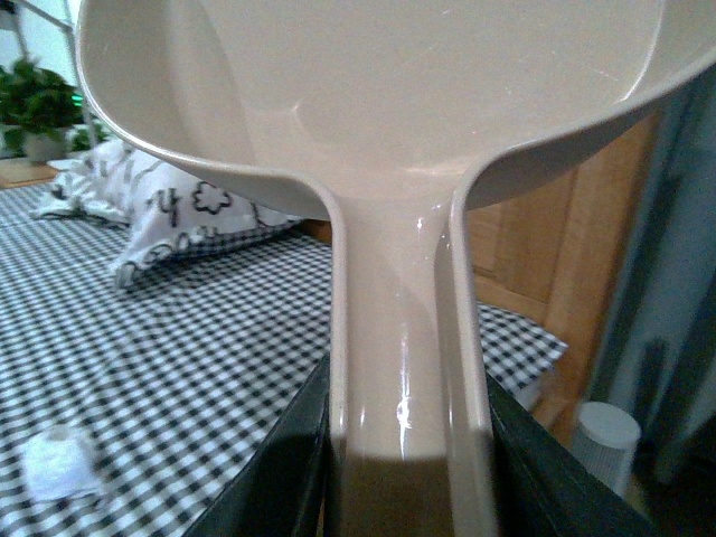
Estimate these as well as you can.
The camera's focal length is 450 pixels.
What distance is the trash wad at (56,461) from the camera at? Reply in plain English.
=> Its depth is about 38.6 centimetres.
How much farther off is the pale beige-pink dustpan at (392,101) than the spot at (336,510)? Reply in plain English.
=> 10.6 centimetres more distance.
Please tell me the depth of the spot at (646,398) as seen from the camera. Reply in plain English.
=> The depth is 97.0 centimetres.
In this picture, how far from the camera is the spot at (190,344)? Reply in plain English.
=> 57.5 centimetres or so.
How far into the scene is the spot at (416,86), counting from the camera? Reply in plain English.
=> Estimated at 17.7 centimetres.
